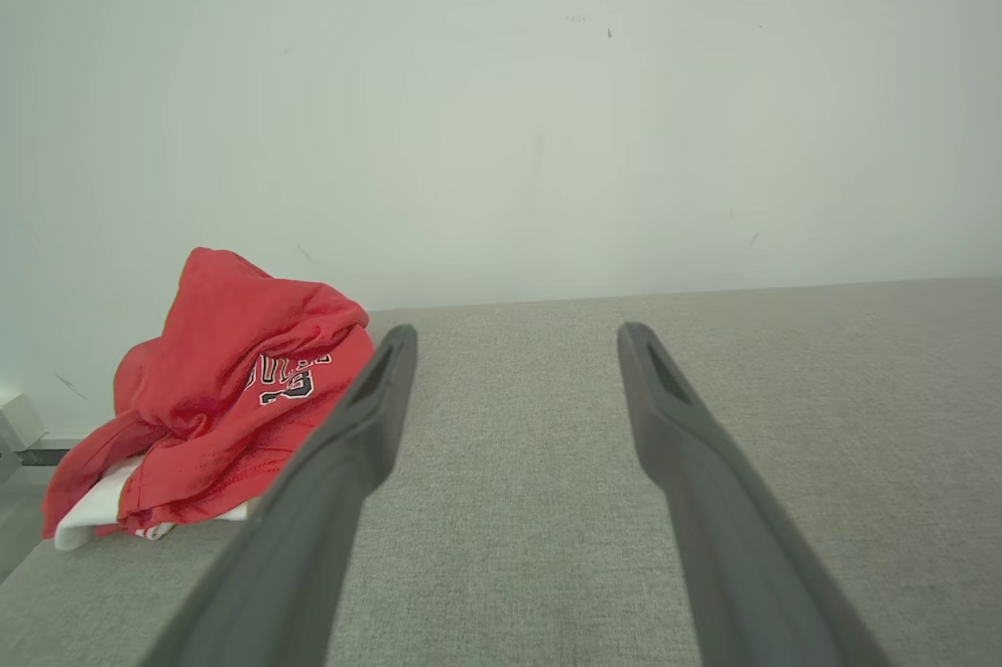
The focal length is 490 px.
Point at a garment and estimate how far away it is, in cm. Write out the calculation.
Position in the image: (234, 383)
Opposite edges: (134, 532), (295, 281)
Size in the image = sqrt((295 - 134)**2 + (532 - 281)**2) = 298 px
Actual size ~ 17.3 cm
Depth = focal length * actual size / size in the image = 490 * 17.3 / 298 = 28.4 cm
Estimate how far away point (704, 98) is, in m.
0.556
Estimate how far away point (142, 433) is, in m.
0.287
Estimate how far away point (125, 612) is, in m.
0.240
